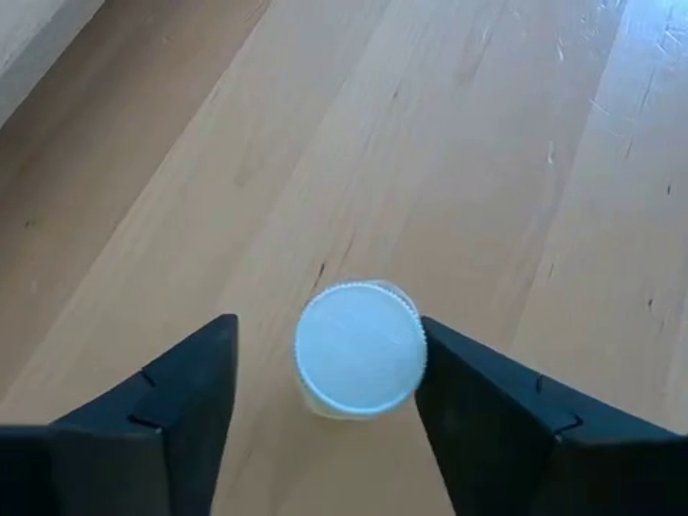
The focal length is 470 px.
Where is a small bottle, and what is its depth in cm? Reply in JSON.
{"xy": [360, 351], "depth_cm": 9.3}
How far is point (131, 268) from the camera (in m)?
0.16
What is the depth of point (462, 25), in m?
0.20
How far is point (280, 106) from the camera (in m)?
0.19
